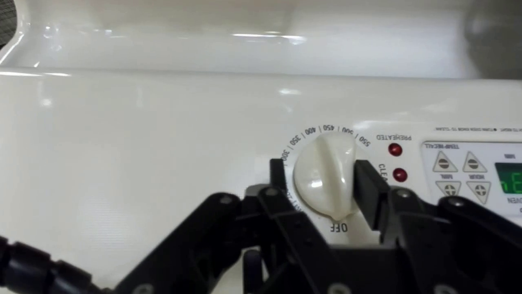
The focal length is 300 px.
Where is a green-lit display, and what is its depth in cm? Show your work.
Location: (508, 170)
Opposite edges: (508, 163), (508, 193)
Size in pixels = 193 - 163 = 30 px
Physical size ≈ 2.1 cm
Distance = focal length * physical size / size in pixels = 300 * 2.1 / 30 = 21.0 cm
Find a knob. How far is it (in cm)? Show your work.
Location: (323, 168)
Opposite edges: (323, 134), (325, 214)
Size in pixels = sqrt((325 - 323)^2 + (214 - 134)^2) = 80 px
Physical size ≈ 5.3 cm
Distance = focal length * physical size / size in pixels = 300 * 5.3 / 80 = 19.9 cm
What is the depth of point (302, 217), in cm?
10.1
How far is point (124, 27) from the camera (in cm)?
33.6
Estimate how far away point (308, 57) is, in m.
0.347
